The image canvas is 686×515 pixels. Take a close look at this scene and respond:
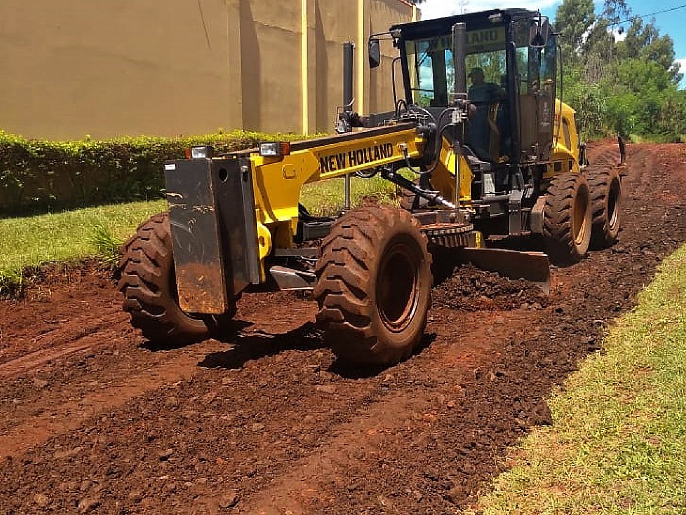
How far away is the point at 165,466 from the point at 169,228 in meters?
2.52

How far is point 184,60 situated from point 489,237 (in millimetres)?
9980

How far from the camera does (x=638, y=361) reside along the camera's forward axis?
5.23 meters

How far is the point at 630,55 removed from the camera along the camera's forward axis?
7792cm

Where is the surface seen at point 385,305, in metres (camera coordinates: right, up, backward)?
(0.34, -0.39, -5.62)

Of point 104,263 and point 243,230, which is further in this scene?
point 104,263

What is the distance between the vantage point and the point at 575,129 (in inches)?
430

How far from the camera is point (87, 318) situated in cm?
766

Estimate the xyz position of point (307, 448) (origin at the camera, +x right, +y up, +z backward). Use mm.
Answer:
(-211, -1128, -4129)

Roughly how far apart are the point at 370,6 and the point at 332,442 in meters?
22.1

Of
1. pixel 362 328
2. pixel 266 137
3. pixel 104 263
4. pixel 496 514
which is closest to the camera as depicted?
pixel 496 514

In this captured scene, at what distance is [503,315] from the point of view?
6.83m

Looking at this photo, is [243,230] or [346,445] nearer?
[346,445]

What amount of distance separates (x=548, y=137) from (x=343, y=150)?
427 centimetres

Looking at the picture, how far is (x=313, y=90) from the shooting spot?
69.5ft

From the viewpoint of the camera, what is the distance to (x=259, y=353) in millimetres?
5951

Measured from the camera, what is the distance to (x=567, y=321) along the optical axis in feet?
21.0

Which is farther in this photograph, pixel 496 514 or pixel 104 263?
pixel 104 263

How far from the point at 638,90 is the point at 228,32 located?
1427 inches

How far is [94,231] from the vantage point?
930cm

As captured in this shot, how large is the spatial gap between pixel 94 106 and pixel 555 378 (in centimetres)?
1179

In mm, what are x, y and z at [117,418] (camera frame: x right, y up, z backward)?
(-1511, -1080, -4676)

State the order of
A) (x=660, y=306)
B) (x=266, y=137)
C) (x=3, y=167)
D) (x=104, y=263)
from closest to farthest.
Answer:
(x=660, y=306)
(x=104, y=263)
(x=3, y=167)
(x=266, y=137)
